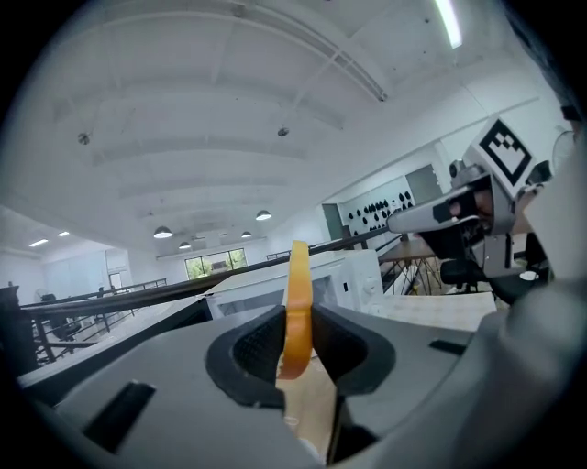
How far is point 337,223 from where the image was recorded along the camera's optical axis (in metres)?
5.043

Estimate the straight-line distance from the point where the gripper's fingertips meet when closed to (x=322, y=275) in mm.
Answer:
217

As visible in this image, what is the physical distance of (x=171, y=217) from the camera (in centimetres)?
422.2

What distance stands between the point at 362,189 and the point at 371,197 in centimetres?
42.7

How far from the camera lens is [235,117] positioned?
2.096 m

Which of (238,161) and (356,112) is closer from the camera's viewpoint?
(356,112)

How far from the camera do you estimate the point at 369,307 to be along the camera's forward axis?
11.79 inches

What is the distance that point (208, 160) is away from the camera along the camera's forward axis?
291.8 cm

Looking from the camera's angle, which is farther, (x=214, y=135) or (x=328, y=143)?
(x=328, y=143)

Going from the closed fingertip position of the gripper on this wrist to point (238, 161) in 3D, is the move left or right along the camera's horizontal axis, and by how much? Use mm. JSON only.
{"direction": "left", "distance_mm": 1554}

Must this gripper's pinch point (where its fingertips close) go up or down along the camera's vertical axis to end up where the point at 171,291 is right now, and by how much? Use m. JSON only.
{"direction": "down", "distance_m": 0.230}

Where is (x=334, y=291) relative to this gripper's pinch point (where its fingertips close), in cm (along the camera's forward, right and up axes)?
(21.6, 8.9, -9.2)

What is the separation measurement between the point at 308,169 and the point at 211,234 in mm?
4895

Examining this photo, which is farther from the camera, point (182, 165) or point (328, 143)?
point (328, 143)

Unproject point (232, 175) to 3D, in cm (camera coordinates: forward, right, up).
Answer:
(378.8, -191.6, 178.6)

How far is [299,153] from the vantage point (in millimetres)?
3716

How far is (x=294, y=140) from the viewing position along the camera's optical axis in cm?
317.8

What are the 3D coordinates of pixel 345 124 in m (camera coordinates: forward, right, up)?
(2.805, 1.235, 2.760)

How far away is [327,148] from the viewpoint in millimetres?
3420

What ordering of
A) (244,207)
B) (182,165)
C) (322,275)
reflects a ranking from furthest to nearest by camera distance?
1. (244,207)
2. (182,165)
3. (322,275)

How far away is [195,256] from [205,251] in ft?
1.652

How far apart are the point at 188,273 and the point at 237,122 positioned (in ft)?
19.736

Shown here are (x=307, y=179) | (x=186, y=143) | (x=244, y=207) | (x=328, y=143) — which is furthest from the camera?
(x=244, y=207)

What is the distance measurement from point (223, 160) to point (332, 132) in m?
2.951

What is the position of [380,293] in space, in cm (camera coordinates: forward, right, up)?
(30.7, 21.6, -15.3)

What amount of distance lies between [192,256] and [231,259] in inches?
70.73

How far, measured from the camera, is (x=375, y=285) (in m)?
0.298
